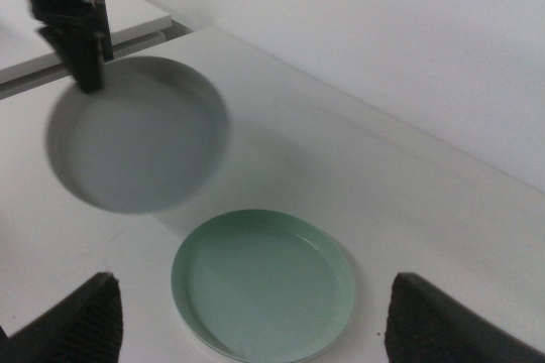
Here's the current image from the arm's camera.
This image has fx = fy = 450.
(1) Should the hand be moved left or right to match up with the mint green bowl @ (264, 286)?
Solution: Looks like right.
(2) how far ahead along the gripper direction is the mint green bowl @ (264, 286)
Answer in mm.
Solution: About 298 mm along the axis.
